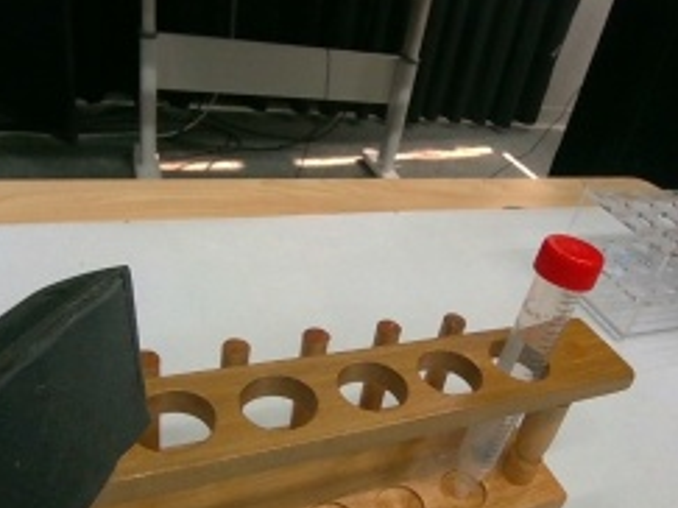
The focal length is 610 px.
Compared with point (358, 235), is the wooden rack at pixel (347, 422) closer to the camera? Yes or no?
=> Yes.
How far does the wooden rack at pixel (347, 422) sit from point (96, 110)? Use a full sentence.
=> Going straight from point (96, 110) to the wooden rack at pixel (347, 422) covers 215.6 centimeters.
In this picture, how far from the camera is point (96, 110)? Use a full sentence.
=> The range from the camera to point (96, 110) is 210.0 centimeters.
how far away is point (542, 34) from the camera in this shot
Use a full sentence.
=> The camera is separated from point (542, 34) by 251.0 centimeters.
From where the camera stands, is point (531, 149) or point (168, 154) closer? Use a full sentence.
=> Looking at point (531, 149) and point (168, 154), what sits nearer the lens is point (168, 154).
